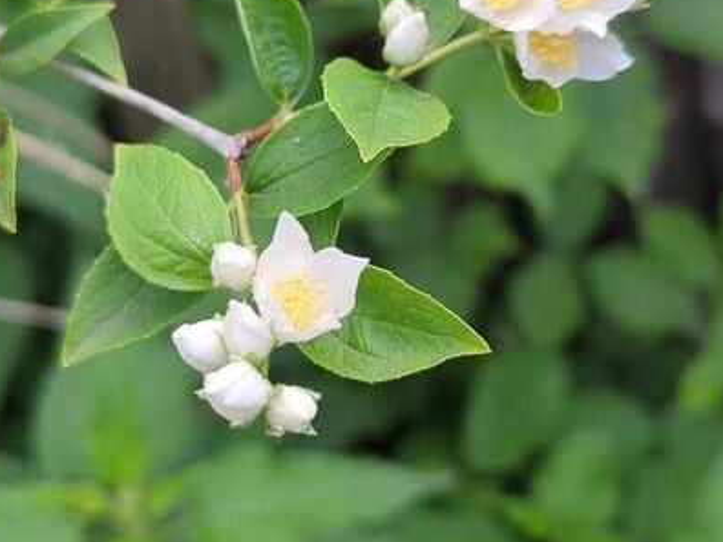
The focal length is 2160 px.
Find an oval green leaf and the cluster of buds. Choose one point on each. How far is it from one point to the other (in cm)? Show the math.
Oval green leaf: pixel (269, 19), depth ≈ 46.1 cm
Cluster of buds: pixel (269, 325), depth ≈ 42.7 cm
Offset in the image plane ≈ 6.4 cm
Depth offset = 46.1 - 42.7 = 3.4 cm
Total distance = sqrt(offset in the image plane^2 + depth offset^2) = sqrt(6.4^2 + 3.4^2) = 7.2 cm
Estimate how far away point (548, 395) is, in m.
0.824
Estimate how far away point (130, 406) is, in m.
0.686
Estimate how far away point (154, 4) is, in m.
0.812
